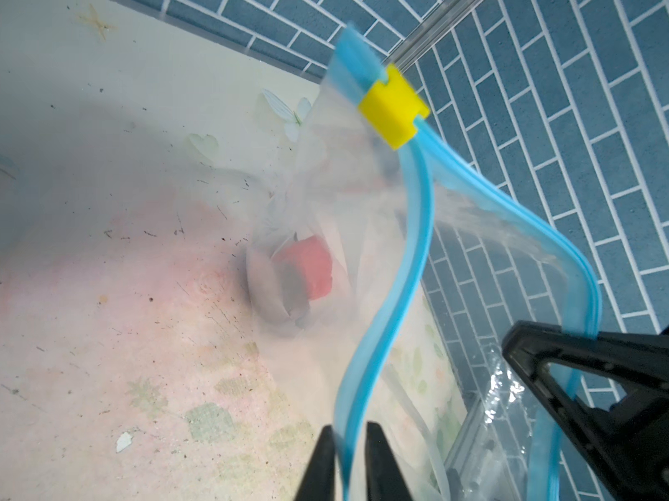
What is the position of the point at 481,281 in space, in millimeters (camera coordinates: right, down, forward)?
(326, 67, 601)

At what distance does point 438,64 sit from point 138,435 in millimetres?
733

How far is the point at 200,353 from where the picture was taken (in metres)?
0.275

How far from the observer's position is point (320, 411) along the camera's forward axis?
34.0 centimetres

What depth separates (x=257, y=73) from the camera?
463mm

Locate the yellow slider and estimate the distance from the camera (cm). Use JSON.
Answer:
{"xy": [392, 111], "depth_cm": 6.7}

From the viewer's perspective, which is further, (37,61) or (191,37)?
(191,37)

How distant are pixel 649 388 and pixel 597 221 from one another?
509 millimetres

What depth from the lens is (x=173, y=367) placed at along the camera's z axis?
25.7 centimetres

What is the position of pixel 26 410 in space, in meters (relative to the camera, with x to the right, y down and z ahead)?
(-0.208, 0.101, 0.193)

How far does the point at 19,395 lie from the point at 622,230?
745 mm

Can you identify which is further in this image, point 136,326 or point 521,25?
point 521,25

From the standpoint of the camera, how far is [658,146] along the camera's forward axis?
40.8 cm

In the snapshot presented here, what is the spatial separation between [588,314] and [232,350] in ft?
0.959

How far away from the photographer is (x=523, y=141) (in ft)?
1.711

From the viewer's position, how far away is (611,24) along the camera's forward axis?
1.414 feet

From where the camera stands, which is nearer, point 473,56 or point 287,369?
point 287,369

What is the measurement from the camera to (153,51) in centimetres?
35.4
